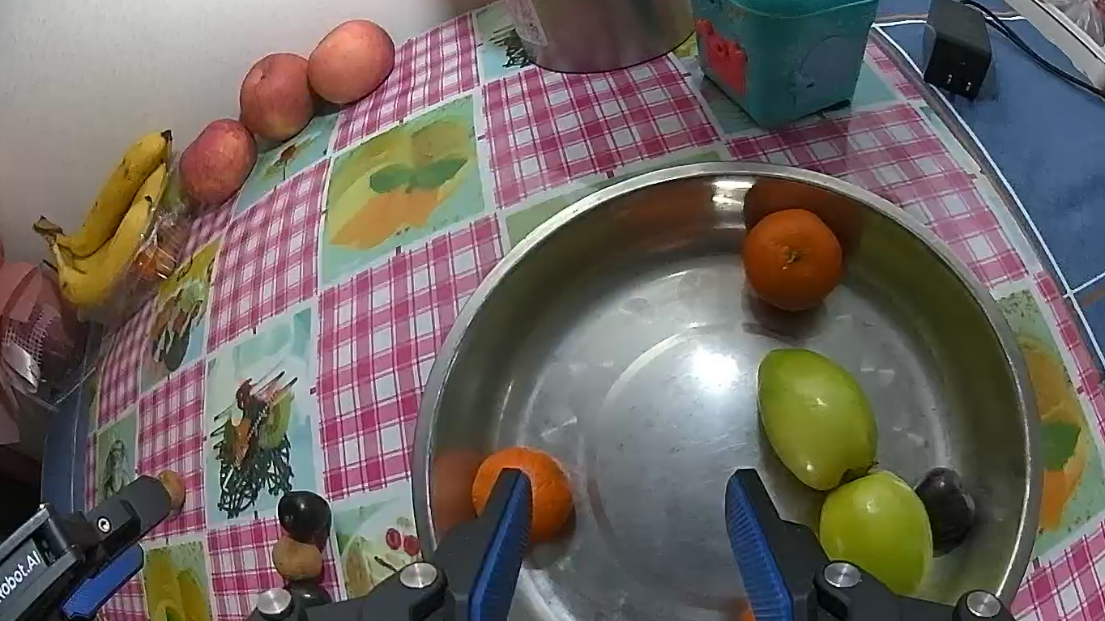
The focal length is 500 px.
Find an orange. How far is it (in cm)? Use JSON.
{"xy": [791, 248], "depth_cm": 17.4}
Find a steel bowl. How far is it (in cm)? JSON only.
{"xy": [616, 340], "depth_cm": 21.0}
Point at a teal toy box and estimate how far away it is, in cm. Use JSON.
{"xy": [782, 36], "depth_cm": 17.6}
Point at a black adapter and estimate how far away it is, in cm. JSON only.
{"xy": [957, 48], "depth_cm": 19.8}
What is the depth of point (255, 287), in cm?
27.0
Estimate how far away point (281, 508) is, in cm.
18.7
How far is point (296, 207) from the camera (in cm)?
28.6
